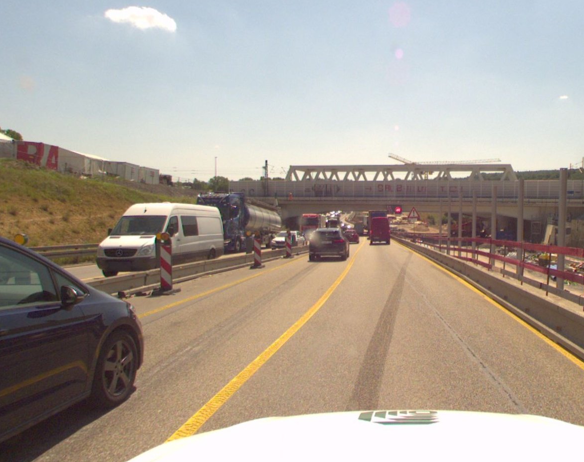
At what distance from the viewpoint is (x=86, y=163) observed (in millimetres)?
66774

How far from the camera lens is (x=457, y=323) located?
7320mm

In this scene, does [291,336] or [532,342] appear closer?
[532,342]

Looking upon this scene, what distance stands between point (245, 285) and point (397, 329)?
743 cm

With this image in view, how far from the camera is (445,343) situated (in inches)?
243

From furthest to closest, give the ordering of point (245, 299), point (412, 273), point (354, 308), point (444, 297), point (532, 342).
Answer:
point (412, 273) > point (245, 299) > point (444, 297) > point (354, 308) > point (532, 342)

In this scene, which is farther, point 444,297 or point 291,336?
point 444,297

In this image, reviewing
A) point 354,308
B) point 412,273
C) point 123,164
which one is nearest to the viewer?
point 354,308

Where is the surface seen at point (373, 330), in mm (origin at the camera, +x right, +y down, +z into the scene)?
(1264, 1479, 7213)

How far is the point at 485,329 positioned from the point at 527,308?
1.03m

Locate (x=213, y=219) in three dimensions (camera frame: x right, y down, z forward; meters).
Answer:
(-3.16, -0.49, 22.24)

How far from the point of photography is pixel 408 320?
782 centimetres

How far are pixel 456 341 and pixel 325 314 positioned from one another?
9.82ft

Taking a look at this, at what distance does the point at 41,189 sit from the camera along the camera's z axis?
36.5 meters

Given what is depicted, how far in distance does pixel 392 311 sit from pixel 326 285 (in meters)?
4.63

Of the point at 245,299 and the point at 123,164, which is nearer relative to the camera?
the point at 245,299

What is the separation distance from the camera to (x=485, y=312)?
819 centimetres

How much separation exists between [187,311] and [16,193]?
27.8 m

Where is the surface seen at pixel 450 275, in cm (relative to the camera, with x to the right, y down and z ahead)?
(516, 143, 1495)

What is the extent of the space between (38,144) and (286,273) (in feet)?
129

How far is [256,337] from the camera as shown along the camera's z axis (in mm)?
7213

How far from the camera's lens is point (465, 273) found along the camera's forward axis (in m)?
13.9

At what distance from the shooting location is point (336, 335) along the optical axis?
694 cm
